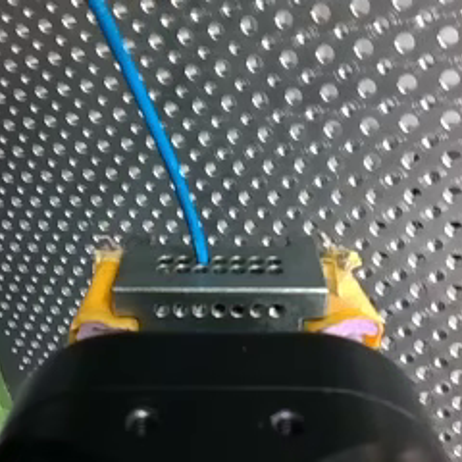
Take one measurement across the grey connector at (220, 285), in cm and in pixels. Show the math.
Actual span ≈ 4.2 cm
Edge pixels: (112, 289), (323, 283)
Span in pixels = sqrt((323 - 112)^2 + (289 - 283)^2) = 211 px
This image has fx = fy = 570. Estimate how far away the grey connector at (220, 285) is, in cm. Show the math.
Distance = focal length * actual span / span in pixels = 570 * 4.2 / 211 = 11.3 cm
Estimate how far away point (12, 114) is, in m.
0.42
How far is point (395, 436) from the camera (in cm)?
7.2
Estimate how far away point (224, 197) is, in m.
0.37
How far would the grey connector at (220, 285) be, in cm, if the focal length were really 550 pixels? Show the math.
Distance = focal length * actual span / span in pixels = 550 * 4.2 / 211 = 10.9 cm
